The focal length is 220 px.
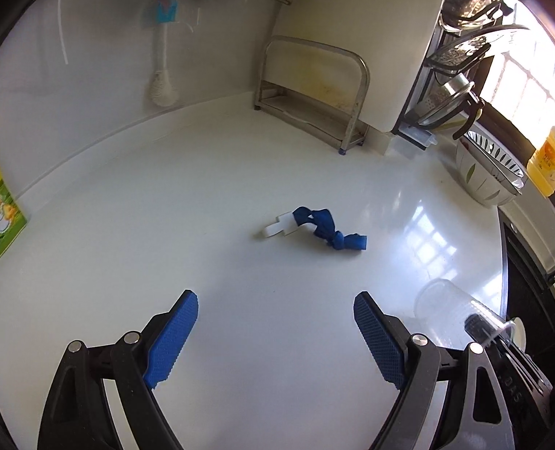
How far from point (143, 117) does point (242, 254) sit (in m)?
0.278

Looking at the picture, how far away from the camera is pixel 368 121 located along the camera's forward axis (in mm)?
288

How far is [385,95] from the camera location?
0.248 m

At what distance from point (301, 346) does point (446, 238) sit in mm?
267

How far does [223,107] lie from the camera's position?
373 mm

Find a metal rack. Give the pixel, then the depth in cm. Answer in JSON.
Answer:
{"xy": [313, 96], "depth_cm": 32.8}

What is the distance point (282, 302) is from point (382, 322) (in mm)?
107

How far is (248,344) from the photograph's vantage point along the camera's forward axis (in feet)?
0.493

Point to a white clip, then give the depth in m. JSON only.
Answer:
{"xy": [285, 223], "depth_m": 0.221}

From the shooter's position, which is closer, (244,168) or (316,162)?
(244,168)

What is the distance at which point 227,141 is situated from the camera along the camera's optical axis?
1.063 feet

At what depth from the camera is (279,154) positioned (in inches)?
12.43

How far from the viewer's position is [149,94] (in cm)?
25.9

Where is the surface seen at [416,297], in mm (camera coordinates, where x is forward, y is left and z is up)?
(193, -148, -75)

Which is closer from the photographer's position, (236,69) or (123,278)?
(123,278)

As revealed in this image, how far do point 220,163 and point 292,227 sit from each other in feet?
0.456

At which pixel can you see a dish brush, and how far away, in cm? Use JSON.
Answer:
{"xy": [162, 85], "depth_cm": 25.4}

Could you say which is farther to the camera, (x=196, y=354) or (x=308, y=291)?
(x=308, y=291)

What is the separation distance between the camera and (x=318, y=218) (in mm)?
209

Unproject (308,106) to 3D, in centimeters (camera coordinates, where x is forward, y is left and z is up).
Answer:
(40.6, -6.3, 24.2)
